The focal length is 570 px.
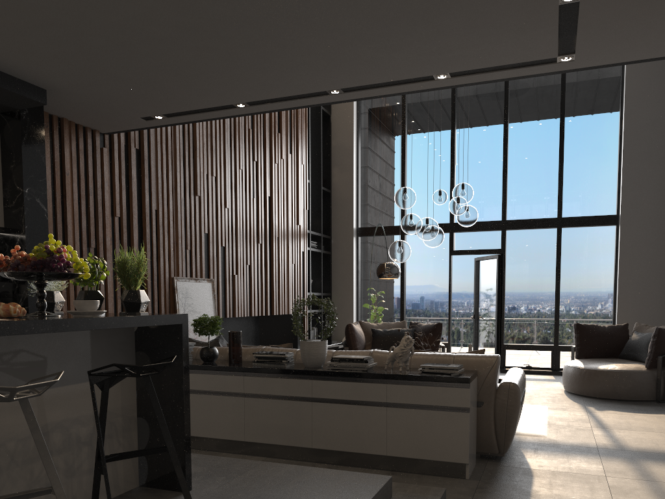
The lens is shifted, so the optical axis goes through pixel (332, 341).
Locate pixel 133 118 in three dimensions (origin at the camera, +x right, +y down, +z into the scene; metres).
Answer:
(-1.57, -1.76, 4.48)

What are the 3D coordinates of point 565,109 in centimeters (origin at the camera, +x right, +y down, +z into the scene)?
(371, -370, 904)

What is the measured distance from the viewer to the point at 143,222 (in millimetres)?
5373

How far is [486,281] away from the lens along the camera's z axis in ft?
32.9

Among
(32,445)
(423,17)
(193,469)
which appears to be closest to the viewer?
(32,445)

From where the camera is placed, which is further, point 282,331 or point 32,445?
point 282,331

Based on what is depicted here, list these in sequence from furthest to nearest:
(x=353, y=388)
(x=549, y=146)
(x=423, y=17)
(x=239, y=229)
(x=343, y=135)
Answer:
(x=343, y=135), (x=549, y=146), (x=239, y=229), (x=353, y=388), (x=423, y=17)

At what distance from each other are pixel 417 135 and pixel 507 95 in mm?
1578

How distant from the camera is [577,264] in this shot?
913cm

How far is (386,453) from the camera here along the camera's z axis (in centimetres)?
405

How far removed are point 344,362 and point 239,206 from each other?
3.54 metres

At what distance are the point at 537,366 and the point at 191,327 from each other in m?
6.00

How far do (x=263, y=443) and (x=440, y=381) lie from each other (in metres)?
1.49

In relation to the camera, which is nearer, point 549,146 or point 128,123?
point 128,123

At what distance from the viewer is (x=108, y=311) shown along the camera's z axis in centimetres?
496

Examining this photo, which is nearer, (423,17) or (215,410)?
(423,17)

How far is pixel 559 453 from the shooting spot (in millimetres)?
4515

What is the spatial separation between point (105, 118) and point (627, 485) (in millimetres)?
4664

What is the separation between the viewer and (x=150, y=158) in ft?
17.9

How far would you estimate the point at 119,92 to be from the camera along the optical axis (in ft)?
12.9

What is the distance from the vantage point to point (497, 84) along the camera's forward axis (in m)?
9.38

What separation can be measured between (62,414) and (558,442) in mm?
3932

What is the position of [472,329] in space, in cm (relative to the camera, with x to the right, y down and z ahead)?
(353, -31, 1432)
